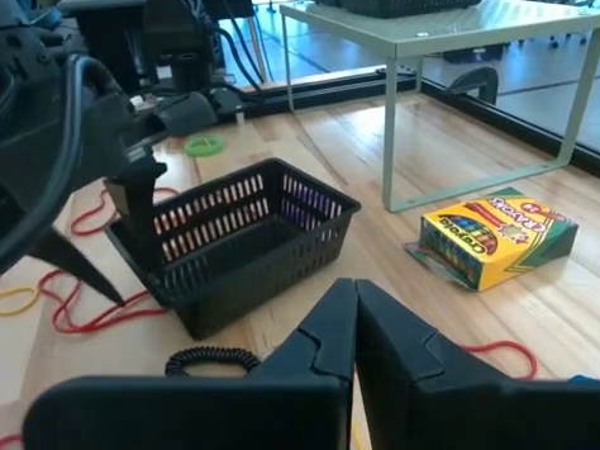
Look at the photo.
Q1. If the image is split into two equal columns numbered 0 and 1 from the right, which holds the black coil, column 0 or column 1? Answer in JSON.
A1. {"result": "column 1"}

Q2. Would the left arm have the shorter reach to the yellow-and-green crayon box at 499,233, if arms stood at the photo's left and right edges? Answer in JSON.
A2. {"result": "no"}

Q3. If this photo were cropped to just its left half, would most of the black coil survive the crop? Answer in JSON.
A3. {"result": "yes"}

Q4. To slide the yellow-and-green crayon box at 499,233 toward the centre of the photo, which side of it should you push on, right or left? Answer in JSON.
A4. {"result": "right"}

